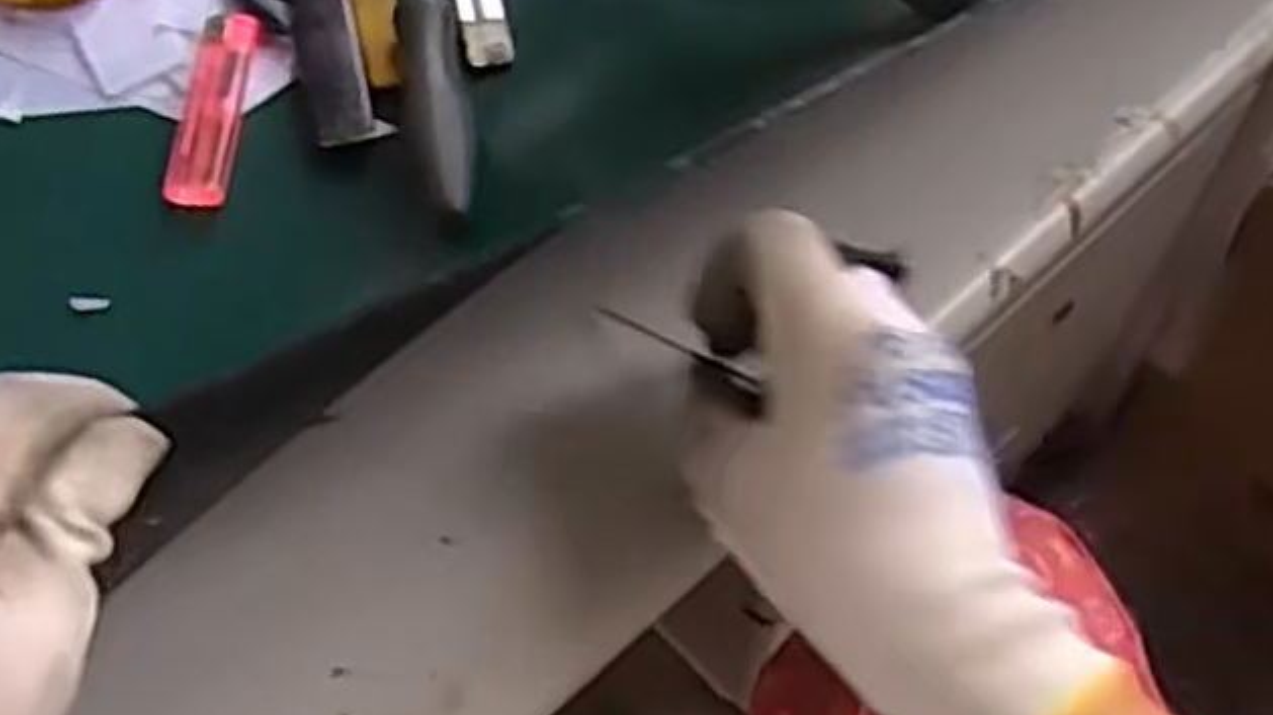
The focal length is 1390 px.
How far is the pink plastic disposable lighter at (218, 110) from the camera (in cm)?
48.9
